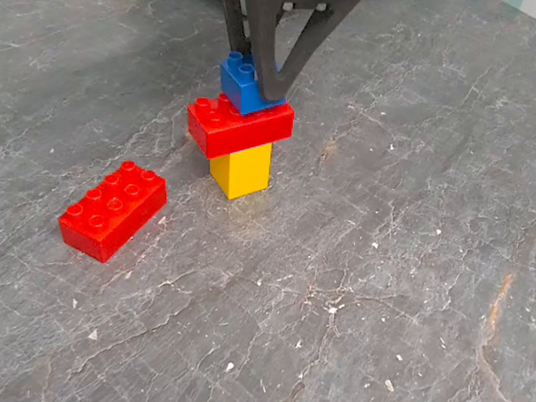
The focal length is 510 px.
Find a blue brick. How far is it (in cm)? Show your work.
Pixel: (238, 74)
Opposite edges: (223, 61), (263, 108)
Size in the image = sqrt((263 - 223)^2 + (108 - 61)^2) = 62 px
Actual size ≈ 3.6 cm
Distance = focal length * actual size / size in the image = 510 * 3.6 / 62 = 29.6 cm
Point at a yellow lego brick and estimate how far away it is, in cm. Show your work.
Pixel: (238, 171)
Opposite edges: (216, 181), (270, 165)
Size in the image = sqrt((270 - 216)^2 + (181 - 165)^2) = 56 px
Actual size ≈ 3.9 cm
Distance = focal length * actual size / size in the image = 510 * 3.9 / 56 = 35.5 cm
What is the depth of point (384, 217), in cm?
36.3
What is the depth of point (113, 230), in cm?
30.0
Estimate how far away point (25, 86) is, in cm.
41.3
